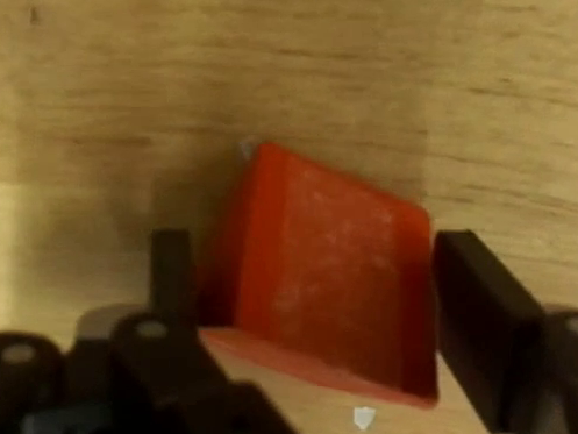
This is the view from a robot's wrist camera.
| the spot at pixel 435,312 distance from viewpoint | 0.170 meters |
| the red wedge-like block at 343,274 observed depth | 0.162 meters |
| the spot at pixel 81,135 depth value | 0.164 meters |
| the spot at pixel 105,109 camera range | 0.163 meters |
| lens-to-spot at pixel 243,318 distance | 0.149 meters |
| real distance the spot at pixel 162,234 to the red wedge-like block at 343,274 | 0.035 meters |
